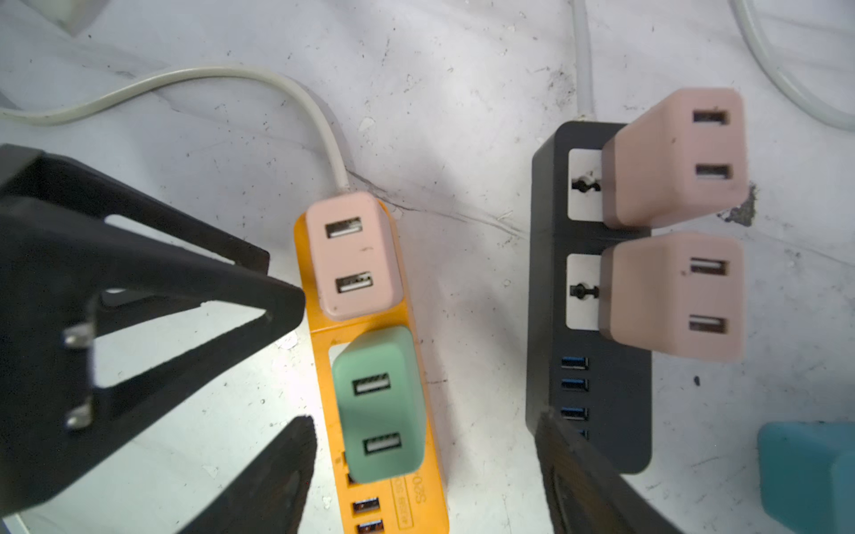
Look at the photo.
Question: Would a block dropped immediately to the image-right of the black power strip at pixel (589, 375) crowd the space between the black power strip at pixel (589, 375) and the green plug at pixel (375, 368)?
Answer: no

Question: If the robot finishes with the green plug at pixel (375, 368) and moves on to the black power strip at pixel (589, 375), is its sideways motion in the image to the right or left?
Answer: right

